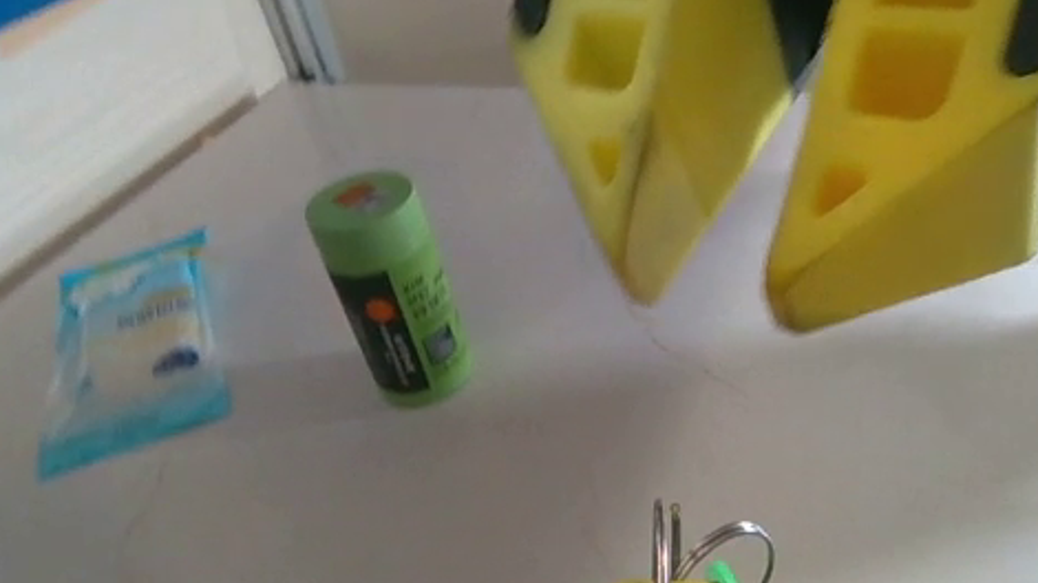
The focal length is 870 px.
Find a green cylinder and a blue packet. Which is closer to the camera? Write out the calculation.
Green cylinder: pixel (369, 226), depth ≈ 36.9 cm
Blue packet: pixel (140, 376), depth ≈ 45.9 cm
Depths: 36.9 < 45.9
Answer: green cylinder
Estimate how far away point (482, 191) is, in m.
0.591
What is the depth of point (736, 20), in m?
0.128
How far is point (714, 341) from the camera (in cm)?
44.6
